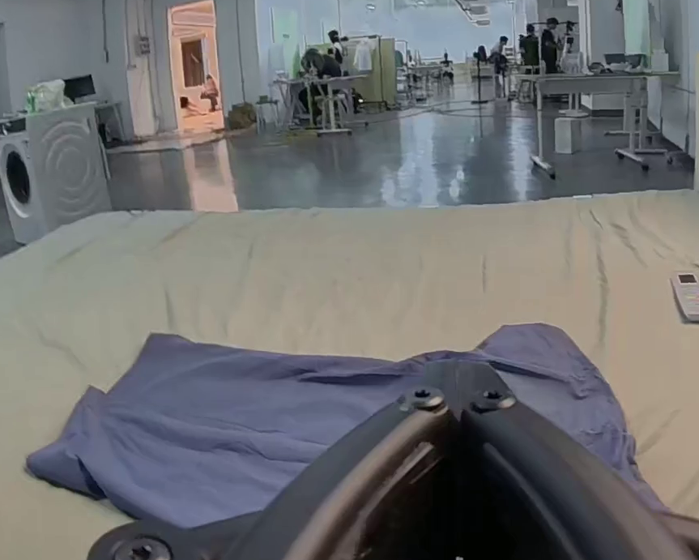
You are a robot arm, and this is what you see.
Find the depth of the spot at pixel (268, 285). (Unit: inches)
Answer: 34.3
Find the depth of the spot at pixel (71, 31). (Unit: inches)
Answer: 246.2
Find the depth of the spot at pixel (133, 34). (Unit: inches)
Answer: 263.1
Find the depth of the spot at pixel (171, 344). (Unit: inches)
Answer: 27.2
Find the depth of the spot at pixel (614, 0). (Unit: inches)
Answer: 170.3
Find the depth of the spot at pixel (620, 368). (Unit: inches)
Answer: 19.8
